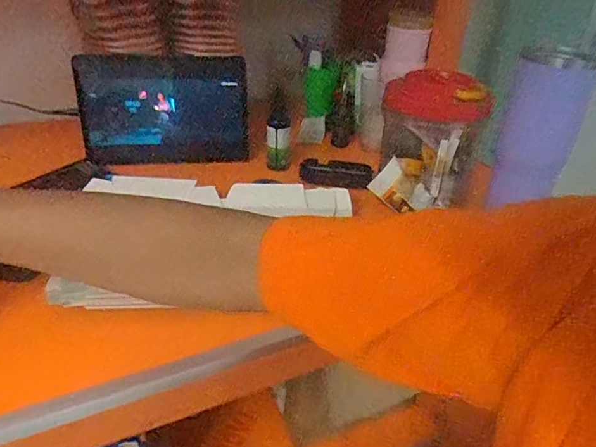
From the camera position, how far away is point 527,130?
53.6 cm

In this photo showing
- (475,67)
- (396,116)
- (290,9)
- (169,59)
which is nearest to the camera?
(475,67)

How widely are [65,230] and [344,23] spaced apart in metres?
0.591

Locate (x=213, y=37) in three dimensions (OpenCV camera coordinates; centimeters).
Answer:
(-13.0, -28.9, 71.9)

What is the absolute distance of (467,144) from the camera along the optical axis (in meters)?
0.557

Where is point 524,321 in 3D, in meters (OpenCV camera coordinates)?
(0.115, 0.049, 0.230)

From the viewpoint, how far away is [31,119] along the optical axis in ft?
2.407

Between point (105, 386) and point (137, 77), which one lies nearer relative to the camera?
point (105, 386)

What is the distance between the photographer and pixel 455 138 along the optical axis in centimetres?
54.6

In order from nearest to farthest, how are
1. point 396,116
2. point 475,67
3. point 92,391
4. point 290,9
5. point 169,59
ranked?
1. point 92,391
2. point 475,67
3. point 396,116
4. point 169,59
5. point 290,9

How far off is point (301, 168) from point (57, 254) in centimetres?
43.9

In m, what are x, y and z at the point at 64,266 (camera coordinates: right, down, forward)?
(-0.173, 0.032, 0.346)

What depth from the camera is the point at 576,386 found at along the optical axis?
216mm

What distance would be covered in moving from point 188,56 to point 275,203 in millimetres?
277

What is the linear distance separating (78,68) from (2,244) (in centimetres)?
45.1

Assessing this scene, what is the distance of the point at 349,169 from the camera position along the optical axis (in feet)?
2.319

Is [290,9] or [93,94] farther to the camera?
[290,9]

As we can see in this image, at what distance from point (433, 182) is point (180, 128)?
0.403m

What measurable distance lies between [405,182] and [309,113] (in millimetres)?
357

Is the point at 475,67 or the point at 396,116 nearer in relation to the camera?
the point at 475,67

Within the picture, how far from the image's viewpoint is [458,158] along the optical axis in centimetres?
57.7

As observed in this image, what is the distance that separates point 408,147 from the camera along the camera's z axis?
625 mm

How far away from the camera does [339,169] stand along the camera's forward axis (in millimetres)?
713
